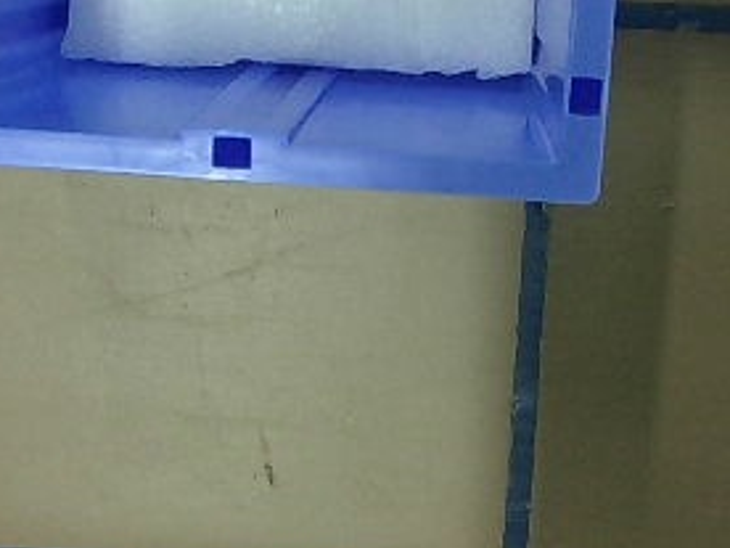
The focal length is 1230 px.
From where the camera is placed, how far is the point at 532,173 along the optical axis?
328mm

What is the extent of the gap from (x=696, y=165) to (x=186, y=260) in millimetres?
203

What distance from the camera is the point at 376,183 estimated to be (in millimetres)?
332

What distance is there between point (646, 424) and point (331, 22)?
0.21 m

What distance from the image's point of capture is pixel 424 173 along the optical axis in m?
0.33

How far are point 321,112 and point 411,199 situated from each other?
107 mm

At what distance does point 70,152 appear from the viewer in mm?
336

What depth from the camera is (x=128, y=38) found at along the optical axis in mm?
432

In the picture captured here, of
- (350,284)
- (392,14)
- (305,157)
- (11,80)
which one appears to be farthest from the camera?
(350,284)

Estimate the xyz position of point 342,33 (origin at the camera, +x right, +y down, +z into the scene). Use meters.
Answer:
(-0.008, -0.085, 0.428)

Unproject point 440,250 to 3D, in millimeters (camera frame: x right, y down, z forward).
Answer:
(30, -10, 483)

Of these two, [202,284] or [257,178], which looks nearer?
[257,178]

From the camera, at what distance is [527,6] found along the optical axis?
422mm

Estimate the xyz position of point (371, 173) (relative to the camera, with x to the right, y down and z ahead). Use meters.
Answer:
(0.002, -0.027, 0.332)

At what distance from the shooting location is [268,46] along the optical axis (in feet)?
1.41

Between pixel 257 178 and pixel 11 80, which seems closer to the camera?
pixel 257 178

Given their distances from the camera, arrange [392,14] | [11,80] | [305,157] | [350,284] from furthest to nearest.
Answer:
[350,284] > [392,14] > [11,80] > [305,157]

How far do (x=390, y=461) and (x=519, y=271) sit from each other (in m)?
0.10

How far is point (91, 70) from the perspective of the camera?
43.1 cm

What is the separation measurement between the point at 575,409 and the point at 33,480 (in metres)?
0.23

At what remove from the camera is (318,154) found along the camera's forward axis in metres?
0.33

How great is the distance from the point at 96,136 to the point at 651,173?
0.23 meters
